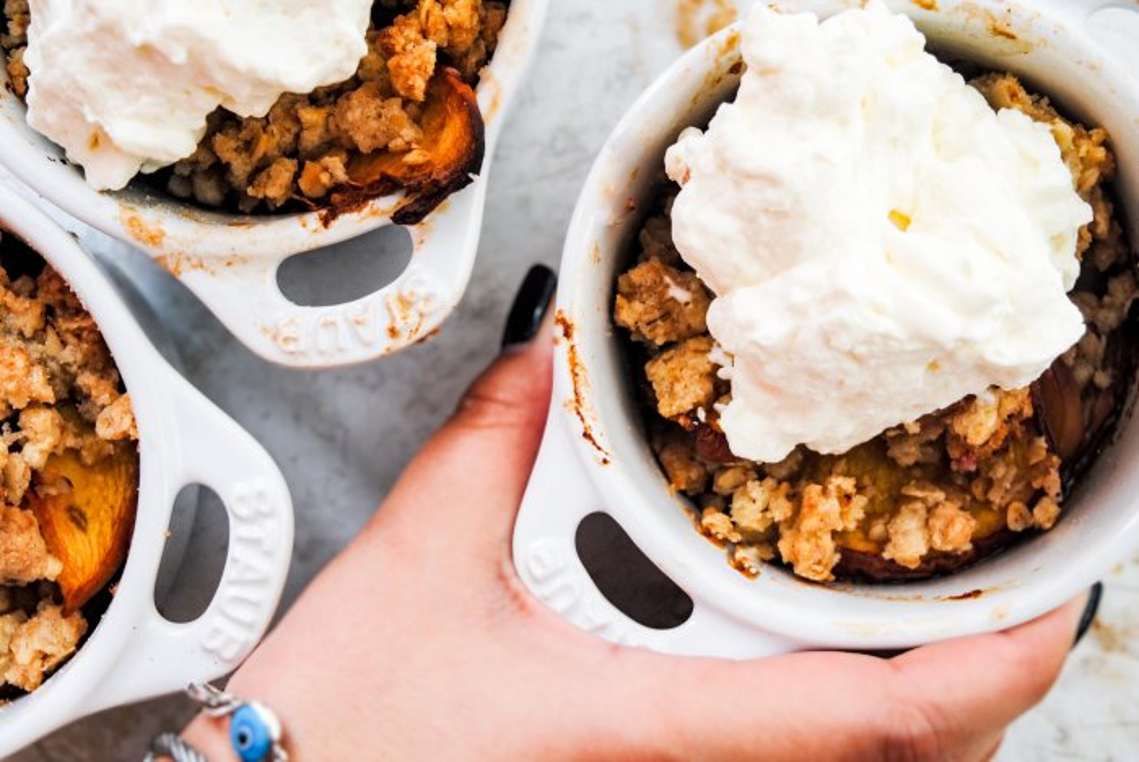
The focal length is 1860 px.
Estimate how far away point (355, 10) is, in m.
0.290
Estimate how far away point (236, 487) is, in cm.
30.8
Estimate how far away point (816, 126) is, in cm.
26.6
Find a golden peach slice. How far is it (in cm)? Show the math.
Position in the image: (87, 518)
Edges: (75, 609), (117, 443)
Apparent span = √((117 − 75)² + (609 − 443)²) = 171 px
Physical span ≈ 2.9 cm
Depth = focal length × physical span ÷ apparent span = 1860 × 2.9 ÷ 171 = 31.5 cm
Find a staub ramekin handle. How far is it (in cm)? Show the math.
Position in the image: (241, 570)
Edges: (183, 687), (244, 433)
Apparent span = √((244 − 183)² + (687 − 433)²) = 261 px
Physical span ≈ 4.3 cm
Depth = focal length × physical span ÷ apparent span = 1860 × 4.3 ÷ 261 = 30.6 cm
